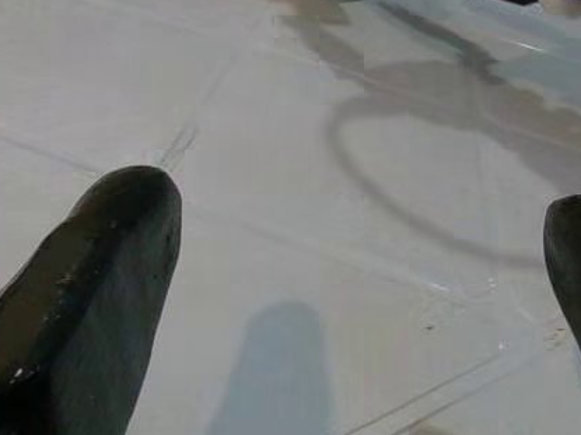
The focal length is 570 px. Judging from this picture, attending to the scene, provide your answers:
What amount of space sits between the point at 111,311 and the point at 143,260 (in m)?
0.013

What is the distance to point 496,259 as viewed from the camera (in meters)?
0.178

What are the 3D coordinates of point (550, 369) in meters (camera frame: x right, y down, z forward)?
(0.069, 0.040, 0.150)

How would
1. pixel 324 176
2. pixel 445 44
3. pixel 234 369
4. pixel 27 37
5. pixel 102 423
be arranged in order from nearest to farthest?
pixel 102 423 → pixel 234 369 → pixel 324 176 → pixel 27 37 → pixel 445 44

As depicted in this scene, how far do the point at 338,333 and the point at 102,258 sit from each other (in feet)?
0.290

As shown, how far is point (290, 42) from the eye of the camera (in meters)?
0.274

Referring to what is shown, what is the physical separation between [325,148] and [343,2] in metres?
0.154

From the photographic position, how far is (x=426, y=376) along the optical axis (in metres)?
0.143

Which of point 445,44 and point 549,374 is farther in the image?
point 445,44

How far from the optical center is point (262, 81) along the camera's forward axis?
24.1cm

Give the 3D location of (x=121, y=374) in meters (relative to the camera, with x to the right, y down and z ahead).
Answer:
(-0.022, 0.020, 0.077)

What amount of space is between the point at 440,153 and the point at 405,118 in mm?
25

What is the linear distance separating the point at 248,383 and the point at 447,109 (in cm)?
16.0

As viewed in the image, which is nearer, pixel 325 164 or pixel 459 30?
pixel 325 164

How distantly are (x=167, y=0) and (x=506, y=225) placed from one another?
0.204 metres

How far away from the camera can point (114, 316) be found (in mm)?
73

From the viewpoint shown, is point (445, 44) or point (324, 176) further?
point (445, 44)

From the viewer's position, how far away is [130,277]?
0.258 ft

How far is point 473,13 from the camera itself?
0.345m

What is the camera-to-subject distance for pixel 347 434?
0.130 m

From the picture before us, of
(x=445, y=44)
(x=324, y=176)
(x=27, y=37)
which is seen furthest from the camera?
(x=445, y=44)

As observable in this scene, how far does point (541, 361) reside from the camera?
151mm

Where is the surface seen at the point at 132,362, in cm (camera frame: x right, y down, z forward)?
(-2.2, 2.0, 8.1)
